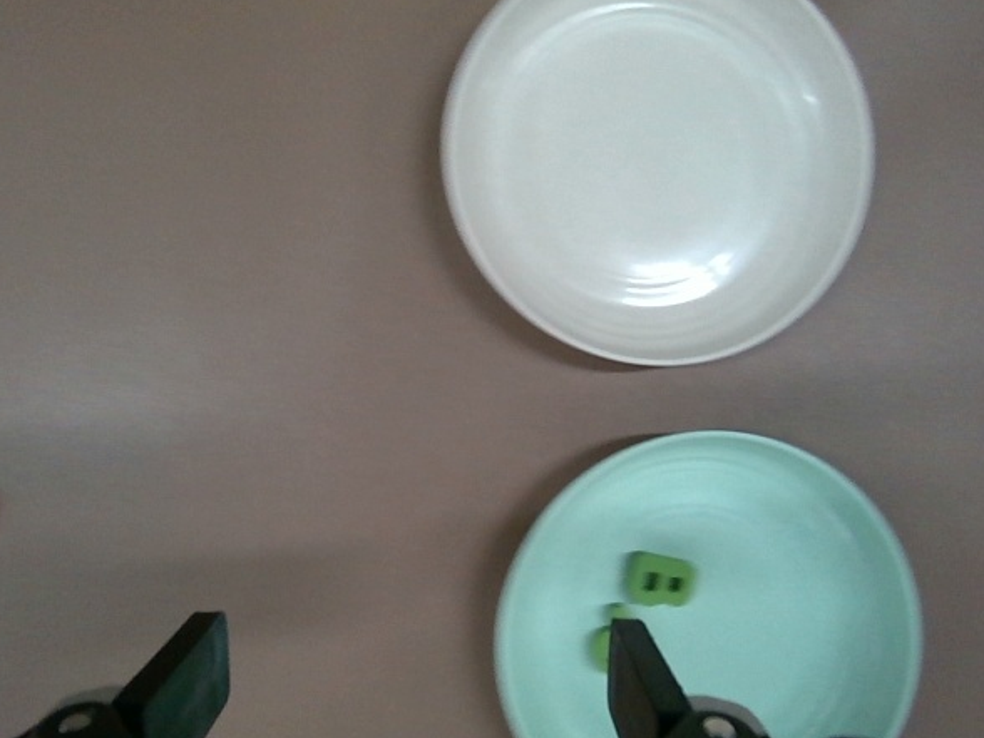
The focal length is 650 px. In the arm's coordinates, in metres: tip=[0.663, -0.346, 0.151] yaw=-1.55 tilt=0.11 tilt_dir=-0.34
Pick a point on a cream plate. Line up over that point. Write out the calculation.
Cream plate: at (658, 96)
Spot straight below the gripper: (428, 535)
Offset right in the image ~ 0.117 m
Offset up in the image ~ 0.215 m
Image right, in the arm's axes = (cos(yaw), sin(yaw)) = (cos(-1.55), sin(-1.55)) = (0.021, -1.000)
Image up, in the arm's axes = (-sin(yaw), cos(yaw)) = (1.000, 0.021)
Move = offset right * image right + offset up * image up = 0.117 * (0.021, -1.000) + 0.215 * (1.000, 0.021) = (0.217, -0.112) m
Target = tip + move = (0.663, -0.346) + (0.217, -0.112) = (0.880, -0.458) m
Length of the move = sqrt(0.217**2 + (-0.112)**2) = 0.244 m
Lined up to begin with (within 0.02 m)? 0.244 >= 0.02, so no
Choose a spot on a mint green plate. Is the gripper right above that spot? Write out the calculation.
Mint green plate: at (805, 698)
Spot straight below the gripper: (428, 535)
Offset right in the image ~ 0.186 m
Offset up in the image ~ -0.085 m
Image right, in the arm's axes = (cos(yaw), sin(yaw)) = (cos(-1.55), sin(-1.55)) = (0.021, -1.000)
Image up, in the arm's axes = (-sin(yaw), cos(yaw)) = (1.000, 0.021)
Move = offset right * image right + offset up * image up = 0.186 * (0.021, -1.000) + (-0.085) * (1.000, 0.021) = (-0.081, -0.188) m
Target = tip + move = (0.663, -0.346) + (-0.081, -0.188) = (0.582, -0.534) m
Length of the move = sqrt((-0.081)**2 + (-0.188)**2) = 0.205 m
Lined up (within 0.02 m)? 0.205 >= 0.02, so no
